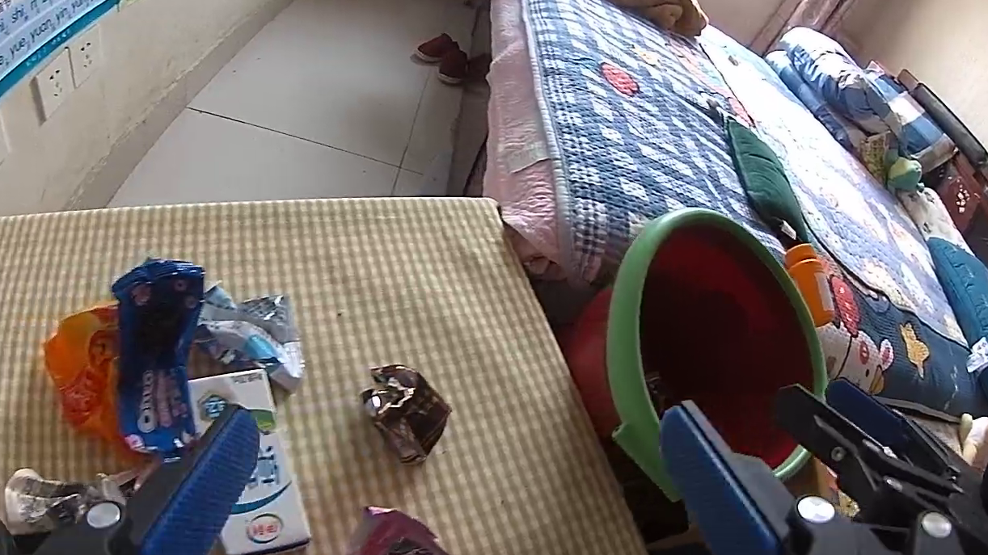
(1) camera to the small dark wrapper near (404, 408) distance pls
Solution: around 315 mm
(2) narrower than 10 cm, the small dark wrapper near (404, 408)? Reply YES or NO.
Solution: YES
